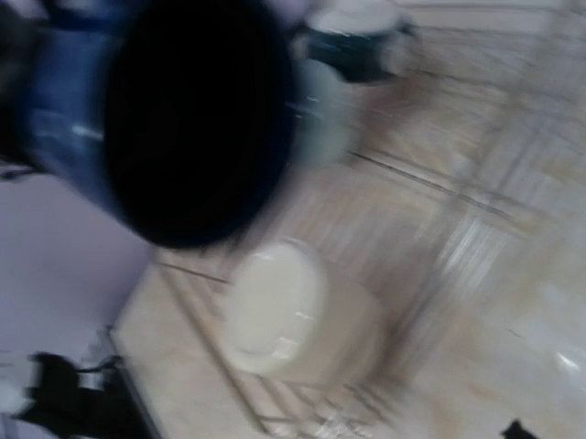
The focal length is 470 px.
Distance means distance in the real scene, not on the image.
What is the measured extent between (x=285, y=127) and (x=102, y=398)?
1.731 feet

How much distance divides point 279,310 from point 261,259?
5.5 cm

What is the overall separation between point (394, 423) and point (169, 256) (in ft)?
1.573

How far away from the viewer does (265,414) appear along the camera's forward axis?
431 mm

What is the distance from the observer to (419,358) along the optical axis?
0.347m

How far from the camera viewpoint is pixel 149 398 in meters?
0.578

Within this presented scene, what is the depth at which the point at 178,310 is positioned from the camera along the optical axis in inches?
24.74

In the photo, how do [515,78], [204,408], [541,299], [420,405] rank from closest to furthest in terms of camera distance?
[541,299] → [420,405] → [515,78] → [204,408]

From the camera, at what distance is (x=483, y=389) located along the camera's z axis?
300mm

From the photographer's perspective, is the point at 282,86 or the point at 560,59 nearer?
the point at 282,86

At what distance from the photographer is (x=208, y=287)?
0.601 metres

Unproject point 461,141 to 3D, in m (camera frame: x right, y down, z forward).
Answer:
(0.161, -0.073, 0.416)

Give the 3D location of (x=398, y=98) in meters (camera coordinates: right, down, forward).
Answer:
(0.123, -0.136, 0.506)

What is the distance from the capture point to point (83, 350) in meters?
0.771

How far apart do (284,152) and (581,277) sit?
24.1 centimetres

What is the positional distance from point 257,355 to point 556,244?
0.226 metres

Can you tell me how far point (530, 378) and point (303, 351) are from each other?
0.502 ft

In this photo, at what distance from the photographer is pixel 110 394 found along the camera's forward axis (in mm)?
586

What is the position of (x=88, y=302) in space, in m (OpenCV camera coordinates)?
(-0.338, 0.139, 0.746)

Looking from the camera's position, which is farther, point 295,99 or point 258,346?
point 258,346

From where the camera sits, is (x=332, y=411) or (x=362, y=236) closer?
(x=332, y=411)

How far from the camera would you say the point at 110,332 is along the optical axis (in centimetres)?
75.5

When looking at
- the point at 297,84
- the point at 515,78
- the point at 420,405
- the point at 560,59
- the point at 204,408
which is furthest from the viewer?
the point at 204,408
